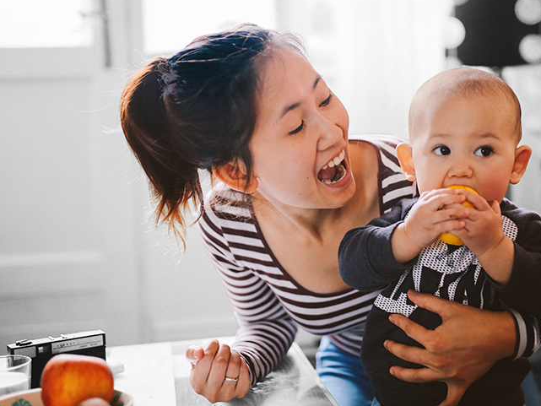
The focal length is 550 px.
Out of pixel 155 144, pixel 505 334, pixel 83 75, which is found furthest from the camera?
pixel 83 75

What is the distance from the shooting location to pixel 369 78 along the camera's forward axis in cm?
232

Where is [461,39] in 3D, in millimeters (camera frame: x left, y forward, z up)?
(-650, 1883, 558)

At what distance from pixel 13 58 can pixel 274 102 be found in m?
1.68

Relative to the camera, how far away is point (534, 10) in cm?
183

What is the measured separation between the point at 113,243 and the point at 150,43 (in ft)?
2.83

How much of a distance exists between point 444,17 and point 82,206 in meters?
1.68

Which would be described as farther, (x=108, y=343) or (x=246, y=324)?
(x=108, y=343)

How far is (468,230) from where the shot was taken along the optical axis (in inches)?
26.6

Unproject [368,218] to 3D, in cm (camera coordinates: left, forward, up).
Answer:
(-18, 103, -3)

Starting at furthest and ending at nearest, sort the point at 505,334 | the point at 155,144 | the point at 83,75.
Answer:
the point at 83,75
the point at 155,144
the point at 505,334

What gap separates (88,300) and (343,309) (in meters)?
1.61

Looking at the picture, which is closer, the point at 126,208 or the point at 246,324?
the point at 246,324

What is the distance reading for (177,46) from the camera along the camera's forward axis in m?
2.36

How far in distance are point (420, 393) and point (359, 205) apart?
1.22 ft

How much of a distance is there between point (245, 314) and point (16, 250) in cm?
154

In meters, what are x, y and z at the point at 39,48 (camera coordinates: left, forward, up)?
(0.93, 2.22, 0.62)

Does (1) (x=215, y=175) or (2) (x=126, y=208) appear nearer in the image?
(1) (x=215, y=175)

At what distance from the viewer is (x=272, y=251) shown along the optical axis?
1084 mm

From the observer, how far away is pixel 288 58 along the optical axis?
97 centimetres

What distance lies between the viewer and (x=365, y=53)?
2.31m

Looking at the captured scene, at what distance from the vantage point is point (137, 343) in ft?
7.69

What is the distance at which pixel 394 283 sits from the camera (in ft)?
2.70
